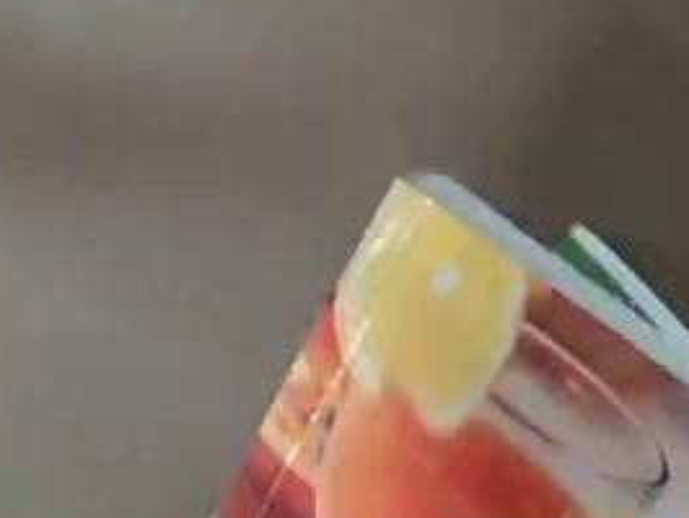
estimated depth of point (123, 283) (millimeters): 272
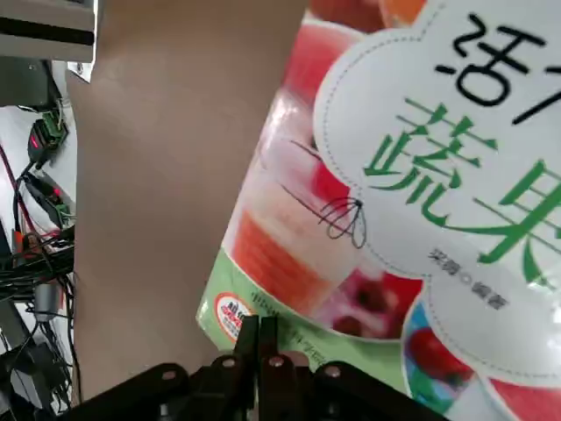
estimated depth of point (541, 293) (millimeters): 92
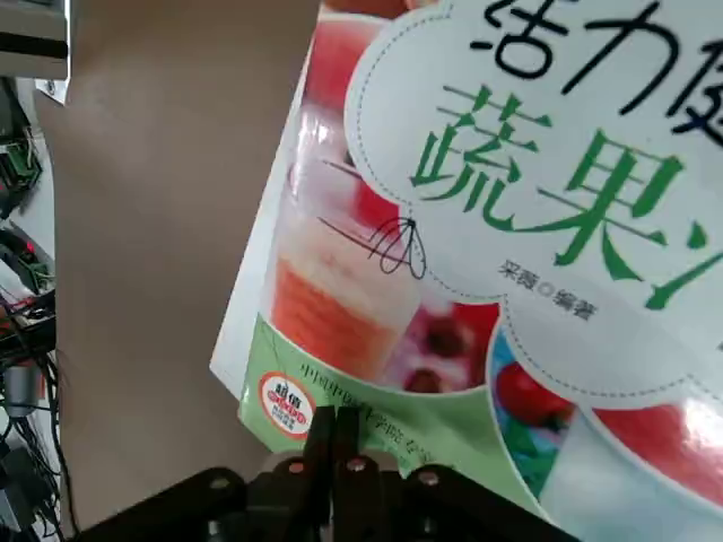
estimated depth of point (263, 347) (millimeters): 168
